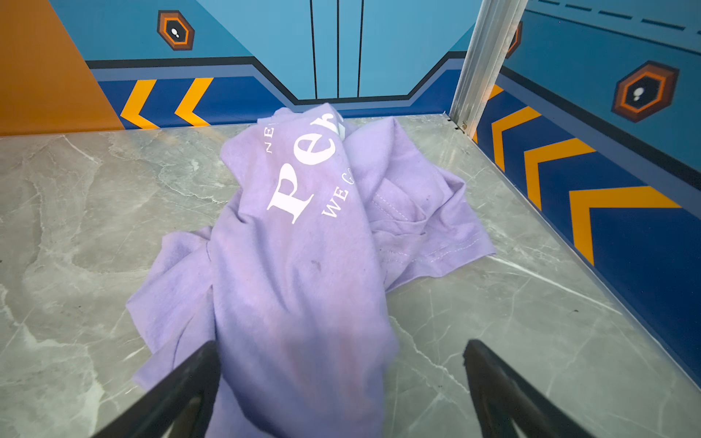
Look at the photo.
Operator: Determine whether point [58, 416] or point [585, 159] is closer to the camera. Reply in plain English.
Robot: Pretty sure it's point [58, 416].
Operator: The purple cloth @ [303, 227] — depth (centimeters)? Reply in plain English.
Robot: 15.4 cm from the camera.
Operator: Pick the nearer of point [177, 237] and point [616, 263]. Reply in plain English.
Robot: Point [177, 237] is closer.
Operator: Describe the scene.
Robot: A crumpled light purple garment with white lettering lies on a grey, veined surface. Blue panels with orange and yellow graphics stand behind it and to the right, meeting at a pale corner post. Two dark gripper fingers show at the bottom of the view.
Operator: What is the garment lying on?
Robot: A grey marble-look surface.
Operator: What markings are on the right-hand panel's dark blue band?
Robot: Yellow-orange chevrons.
Operator: How far away from the viewer does point [273, 54] sit (centimeters)? Reply in plain English.
Robot: Depth: 37.4 cm.
